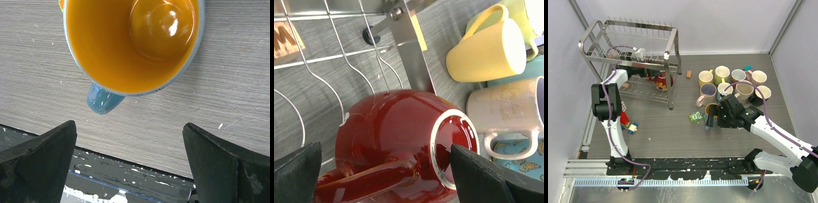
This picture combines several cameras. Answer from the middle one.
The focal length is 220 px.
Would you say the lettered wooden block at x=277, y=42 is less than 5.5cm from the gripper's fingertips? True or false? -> False
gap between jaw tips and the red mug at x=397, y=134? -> The gap from the gripper tips to the red mug at x=397, y=134 is around 0.6in.
